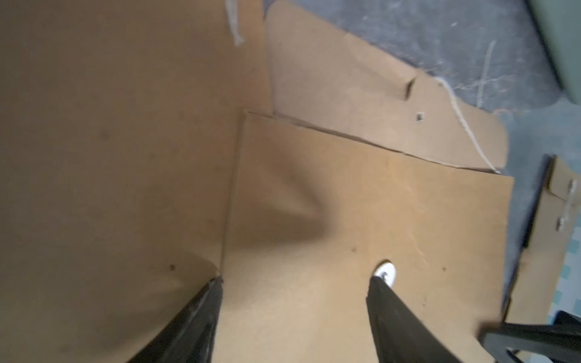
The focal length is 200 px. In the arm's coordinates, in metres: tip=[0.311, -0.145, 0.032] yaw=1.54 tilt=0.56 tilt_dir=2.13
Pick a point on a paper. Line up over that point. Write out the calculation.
Paper: pixel (337, 204)
Going straight down, the gripper lands at: (281, 273)
Offset right in the picture ≈ 0.036 m
Offset up in the picture ≈ 0.031 m
Picture right, in the arm's axes = (cos(yaw), sin(yaw)) = (cos(1.54), sin(1.54)) = (0.031, 1.000)
Picture up, in the arm's axes = (-sin(yaw), cos(yaw)) = (-1.000, 0.031)
Move = offset right * picture right + offset up * picture up = 0.036 * (0.031, 1.000) + 0.031 * (-1.000, 0.031) = (-0.030, 0.037) m
Target = tip + move = (0.311, -0.145) + (-0.030, 0.037) = (0.281, -0.108) m
Distance to move = sqrt((-0.030)^2 + 0.037^2) = 0.048 m
Already lined up (within 0.02 m)? 0.048 >= 0.02, so no
